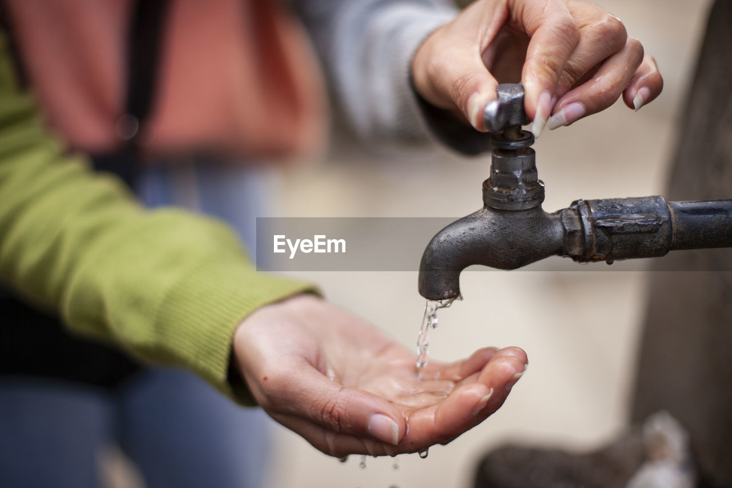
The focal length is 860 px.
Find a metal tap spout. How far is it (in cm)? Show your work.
Location: (486, 246)
Opposite edges: (420, 271), (560, 219)
Size in pixels = √((560 − 420)² + (271 − 219)²) = 149 px
Real size ≈ 7.5 cm
Distance from the camera = focal length × real size ÷ size in pixels = 860 × 7.5 ÷ 149 = 43.3 cm
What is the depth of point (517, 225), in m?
0.427
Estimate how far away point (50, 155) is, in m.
0.573
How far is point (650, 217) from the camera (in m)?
0.422
